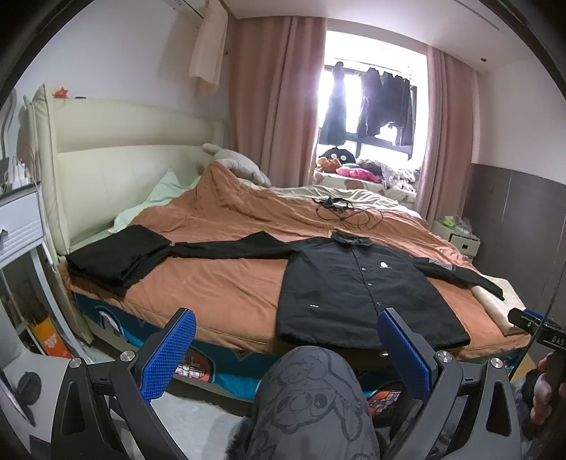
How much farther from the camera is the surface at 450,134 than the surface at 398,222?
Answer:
About 1.0 ft
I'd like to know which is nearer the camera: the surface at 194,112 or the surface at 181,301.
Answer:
The surface at 181,301
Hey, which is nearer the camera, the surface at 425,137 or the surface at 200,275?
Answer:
The surface at 200,275
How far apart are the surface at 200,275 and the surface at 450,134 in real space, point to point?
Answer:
About 7.7 ft
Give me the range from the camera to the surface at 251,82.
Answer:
About 5.3 ft
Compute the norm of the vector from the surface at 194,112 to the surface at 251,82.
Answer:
About 2.0 ft
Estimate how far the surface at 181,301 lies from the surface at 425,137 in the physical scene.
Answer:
About 7.6 ft
